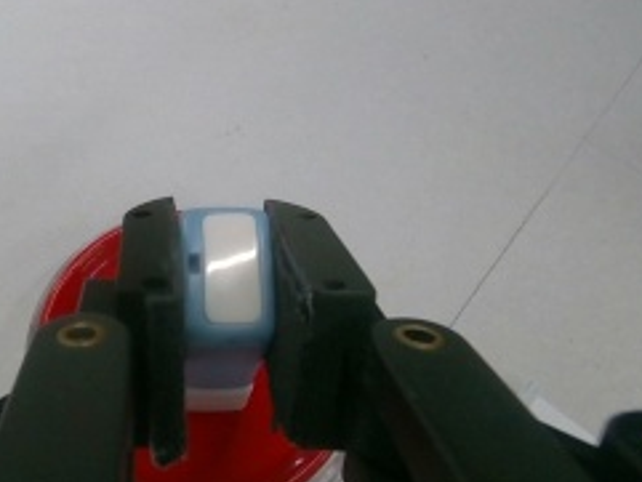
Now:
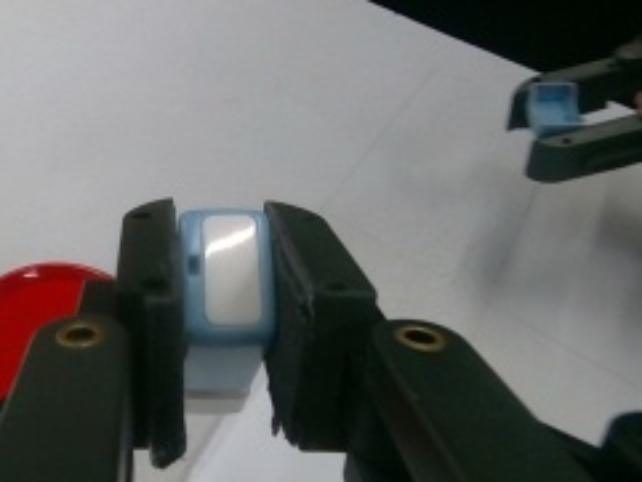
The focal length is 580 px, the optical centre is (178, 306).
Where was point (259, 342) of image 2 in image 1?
on the gripper
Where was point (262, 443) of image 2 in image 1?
out of view
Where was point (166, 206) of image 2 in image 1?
on the gripper
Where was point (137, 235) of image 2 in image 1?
on the gripper
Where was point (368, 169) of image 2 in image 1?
out of view
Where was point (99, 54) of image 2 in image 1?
out of view
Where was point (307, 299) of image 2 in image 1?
on the gripper
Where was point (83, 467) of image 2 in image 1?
on the gripper
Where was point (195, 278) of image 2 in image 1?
moved
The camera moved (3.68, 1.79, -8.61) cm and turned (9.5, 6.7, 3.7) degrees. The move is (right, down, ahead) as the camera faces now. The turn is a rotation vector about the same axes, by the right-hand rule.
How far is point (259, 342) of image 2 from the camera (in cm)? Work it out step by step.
Same point in image 1: it moves with the camera, so can't triangulate
Depth by eye ~ 10.1 cm
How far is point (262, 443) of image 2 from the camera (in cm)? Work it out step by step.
Same point in image 1: out of view, so can't triangulate
Depth by eye ~ 21.8 cm
